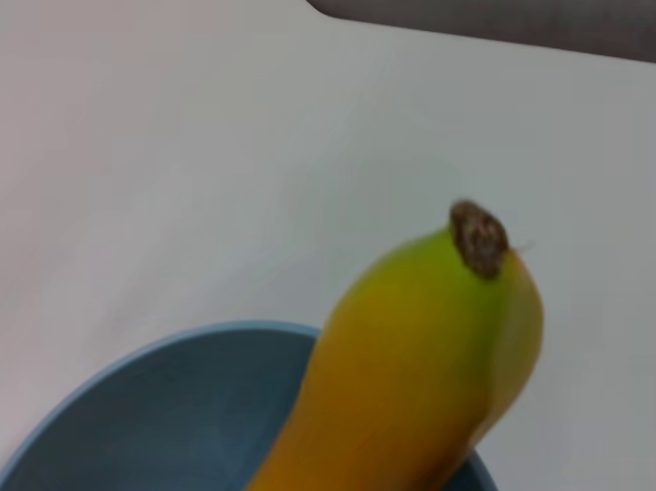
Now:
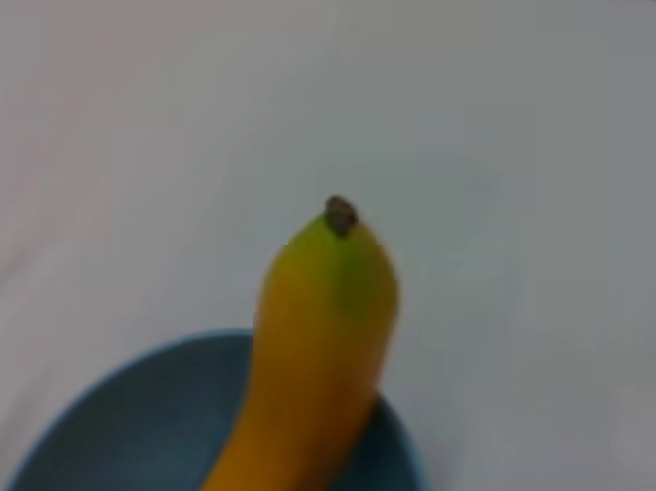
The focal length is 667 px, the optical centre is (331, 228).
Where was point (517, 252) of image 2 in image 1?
[578, 352]
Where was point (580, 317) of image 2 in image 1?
[652, 432]
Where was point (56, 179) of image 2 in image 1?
[68, 242]
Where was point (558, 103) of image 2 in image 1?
[609, 182]
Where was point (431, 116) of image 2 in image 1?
[473, 190]
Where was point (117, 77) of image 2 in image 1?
[132, 129]
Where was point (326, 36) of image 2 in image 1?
[356, 95]
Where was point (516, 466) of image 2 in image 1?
out of view
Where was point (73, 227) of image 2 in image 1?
[87, 299]
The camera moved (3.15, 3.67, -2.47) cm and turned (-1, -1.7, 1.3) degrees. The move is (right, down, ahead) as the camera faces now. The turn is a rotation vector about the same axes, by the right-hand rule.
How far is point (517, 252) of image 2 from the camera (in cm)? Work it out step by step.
Same point in image 1: (578, 352)
Lens distortion: small
Without the rotation = (578, 352) rotated by (1, 1.7, -1.3) degrees = (603, 335)
Disparity in x = 603 − 517 = 86 px
Pixels from centre = 603 − 331 = 272 px
Depth = (focal length × move right − pixels from centre × move ahead) ÷ disparity = (667 × 3.15 − 272 × (-2.47)) ÷ 86 = (2101.05 − (-671.84)) ÷ 86 = 2772.89 ÷ 86 = 32.2 cm
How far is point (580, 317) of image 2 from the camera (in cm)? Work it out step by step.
Same point in image 1: (652, 432)
Lens distortion: small
Without the rotation = (652, 432) rotated by (1, 1.7, -1.3) degrees = (679, 415)
Disparity in x = 679 − 580 = 99 px
Pixels from centre = 679 − 331 = 348 px
Depth = (focal length × move right − pixels from centre × move ahead) ÷ disparity = (667 × 3.15 − 348 × (-2.47)) ÷ 99 = (2101.05 − (-859.56)) ÷ 99 = 2960.61 ÷ 99 = 29.9 cm
